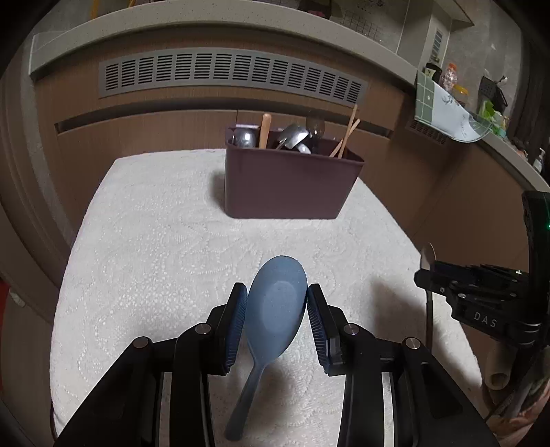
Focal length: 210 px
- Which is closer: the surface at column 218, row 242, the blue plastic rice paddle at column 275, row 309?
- The blue plastic rice paddle at column 275, row 309.
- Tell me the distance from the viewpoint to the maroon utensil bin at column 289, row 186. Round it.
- 26 cm.
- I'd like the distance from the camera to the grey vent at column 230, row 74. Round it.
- 31 cm.
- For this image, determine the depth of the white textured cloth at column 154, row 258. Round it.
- 21 cm.
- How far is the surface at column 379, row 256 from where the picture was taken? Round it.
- 29 cm.
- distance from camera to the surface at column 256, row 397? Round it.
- 14 cm.
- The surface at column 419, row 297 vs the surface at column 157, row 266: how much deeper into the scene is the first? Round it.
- 4 cm.
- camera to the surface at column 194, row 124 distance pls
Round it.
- 37 cm.
